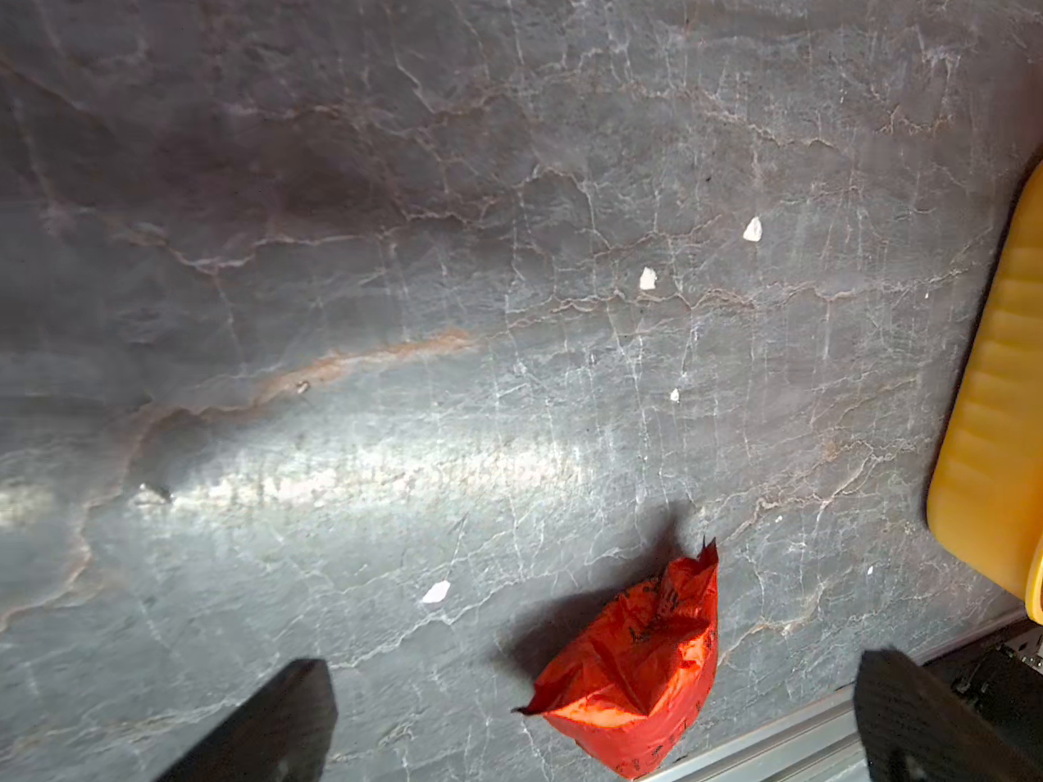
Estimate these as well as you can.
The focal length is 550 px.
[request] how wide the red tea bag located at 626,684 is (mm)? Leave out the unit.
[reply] 47
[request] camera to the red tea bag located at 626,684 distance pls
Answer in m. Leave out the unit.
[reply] 0.185
